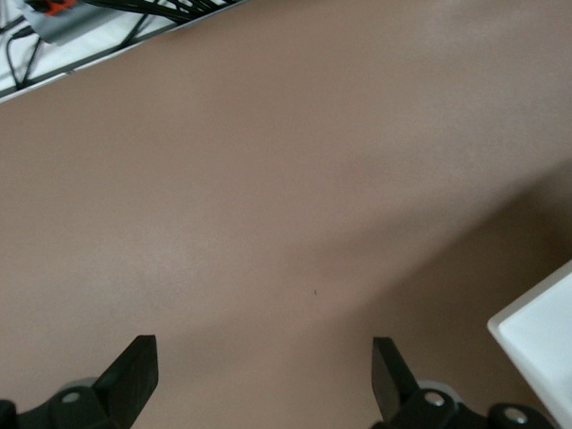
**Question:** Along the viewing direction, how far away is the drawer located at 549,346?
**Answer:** around 21.7 cm

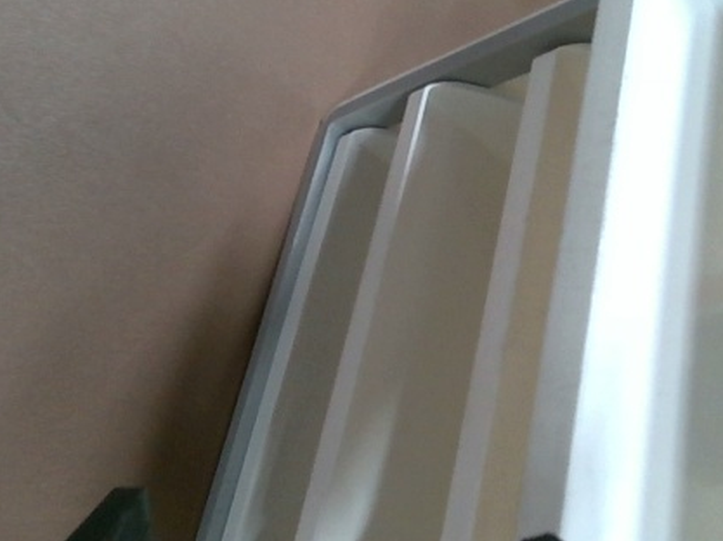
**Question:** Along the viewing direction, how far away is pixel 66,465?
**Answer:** around 28.6 cm

